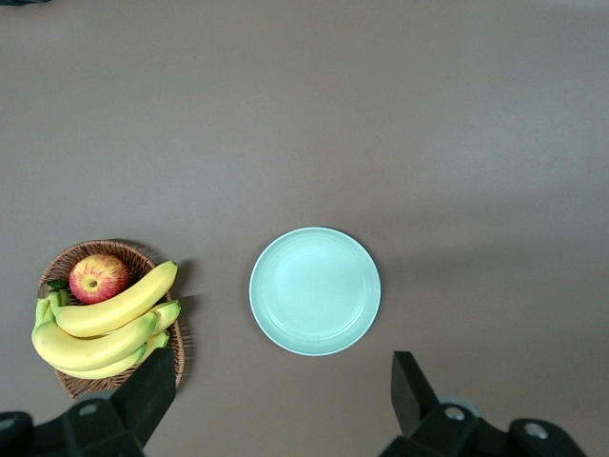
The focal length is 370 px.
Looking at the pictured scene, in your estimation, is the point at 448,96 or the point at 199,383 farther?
the point at 199,383

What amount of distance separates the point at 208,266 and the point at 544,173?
543mm

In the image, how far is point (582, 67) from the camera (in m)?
0.554

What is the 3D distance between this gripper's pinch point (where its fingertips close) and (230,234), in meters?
0.432

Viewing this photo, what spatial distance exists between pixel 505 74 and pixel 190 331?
632 mm

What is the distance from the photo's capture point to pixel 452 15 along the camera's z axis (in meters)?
0.550

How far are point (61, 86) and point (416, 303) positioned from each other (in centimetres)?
64.6

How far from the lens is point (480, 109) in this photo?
560 millimetres

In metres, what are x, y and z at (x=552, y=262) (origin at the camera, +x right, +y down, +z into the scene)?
(0.387, 0.047, 0.578)

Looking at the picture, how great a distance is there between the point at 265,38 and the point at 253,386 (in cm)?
54.4

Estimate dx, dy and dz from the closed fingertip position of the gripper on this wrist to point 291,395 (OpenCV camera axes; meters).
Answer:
(-0.015, 0.202, 0.433)

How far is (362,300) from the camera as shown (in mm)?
576

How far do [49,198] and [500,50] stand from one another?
732 mm

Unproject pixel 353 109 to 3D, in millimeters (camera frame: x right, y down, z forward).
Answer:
(70, -187, 562)

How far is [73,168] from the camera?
22.44 inches

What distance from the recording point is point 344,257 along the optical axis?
574 mm

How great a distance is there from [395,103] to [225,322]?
0.433 meters

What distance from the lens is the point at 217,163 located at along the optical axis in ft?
1.867

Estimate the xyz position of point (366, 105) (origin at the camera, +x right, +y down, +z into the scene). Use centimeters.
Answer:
(9.0, -19.4, 56.1)

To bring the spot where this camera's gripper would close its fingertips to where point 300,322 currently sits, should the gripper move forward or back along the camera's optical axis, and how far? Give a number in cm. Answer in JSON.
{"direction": "forward", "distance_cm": 41.6}

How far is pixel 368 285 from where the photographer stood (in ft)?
1.876

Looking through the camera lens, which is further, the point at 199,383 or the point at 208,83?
the point at 199,383

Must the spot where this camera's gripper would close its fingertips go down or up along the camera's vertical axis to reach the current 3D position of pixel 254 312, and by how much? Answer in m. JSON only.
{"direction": "down", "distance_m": 0.061}

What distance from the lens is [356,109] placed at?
0.562 metres
